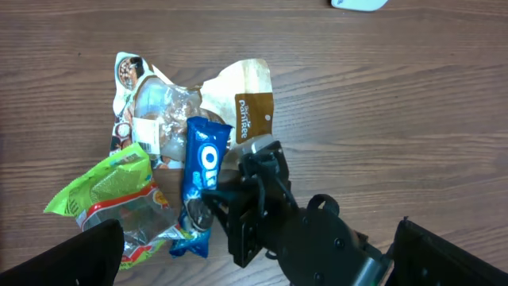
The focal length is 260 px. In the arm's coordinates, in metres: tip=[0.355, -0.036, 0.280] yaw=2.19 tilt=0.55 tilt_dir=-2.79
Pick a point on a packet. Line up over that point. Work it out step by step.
Packet: at (207, 132)
Going straight down, the gripper lands at: (223, 180)
Offset right in the image ~ -0.023 m
Offset up in the image ~ 0.064 m
Image right, in the arm's axes = (cos(yaw), sin(yaw)) = (cos(2.19), sin(2.19)) = (-0.580, 0.814)
Image up, in the arm's axes = (-sin(yaw), cos(yaw)) = (-0.814, -0.580)
Move = offset right * image right + offset up * image up = -0.023 * (-0.580, 0.814) + 0.064 * (-0.814, -0.580) = (-0.039, -0.056) m
Goal = tip + move = (0.355, -0.036) + (-0.039, -0.056) = (0.316, -0.092) m
Distance to move = sqrt((-0.039)**2 + (-0.056)**2) = 0.068 m
Lined up to begin with (within 0.02 m)? 0.068 >= 0.02, so no
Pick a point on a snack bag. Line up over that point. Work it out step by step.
Snack bag: at (115, 193)
Going straight down, the gripper lands at: (223, 180)
Offset right in the image ~ -0.132 m
Offset up in the image ~ -0.013 m
Image right, in the arm's axes = (cos(yaw), sin(yaw)) = (cos(2.19), sin(2.19)) = (-0.580, 0.814)
Image up, in the arm's axes = (-sin(yaw), cos(yaw)) = (-0.814, -0.580)
Move = offset right * image right + offset up * image up = -0.132 * (-0.580, 0.814) + (-0.013) * (-0.814, -0.580) = (0.087, -0.100) m
Goal = tip + move = (0.355, -0.036) + (0.087, -0.100) = (0.442, -0.136) m
Distance to move = sqrt(0.087**2 + (-0.100)**2) = 0.133 m
Lined up to begin with (within 0.02 m)? 0.133 >= 0.02, so no
